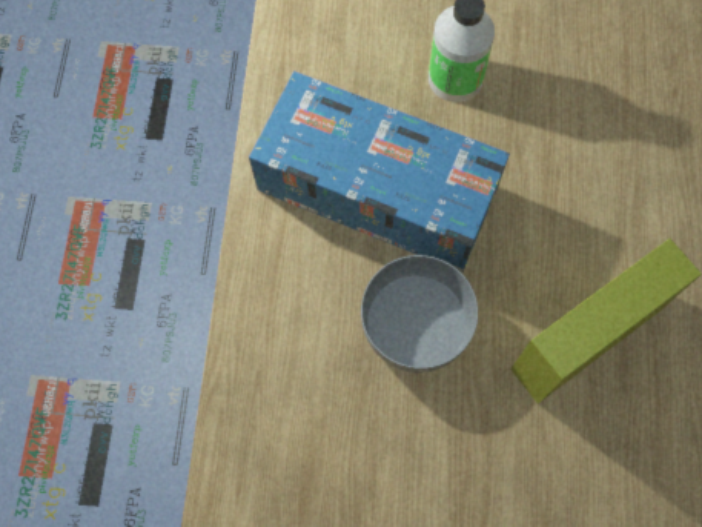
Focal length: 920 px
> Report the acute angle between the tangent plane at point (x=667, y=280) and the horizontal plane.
0 deg.
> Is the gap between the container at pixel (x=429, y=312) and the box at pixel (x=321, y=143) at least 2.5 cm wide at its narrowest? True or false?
False.
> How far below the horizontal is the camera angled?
71 deg.
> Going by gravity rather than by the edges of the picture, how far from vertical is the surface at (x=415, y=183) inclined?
90 deg.
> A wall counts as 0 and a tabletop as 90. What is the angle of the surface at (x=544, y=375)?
0 deg.
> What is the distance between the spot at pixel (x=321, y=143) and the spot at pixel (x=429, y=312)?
19.8 cm.
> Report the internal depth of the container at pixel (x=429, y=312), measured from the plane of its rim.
4.4 cm.
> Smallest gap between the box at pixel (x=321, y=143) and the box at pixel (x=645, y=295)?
10.5 cm.
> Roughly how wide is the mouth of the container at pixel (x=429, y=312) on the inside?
10.8 cm.
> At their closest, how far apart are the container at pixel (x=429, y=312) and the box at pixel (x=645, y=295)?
4.6 cm.
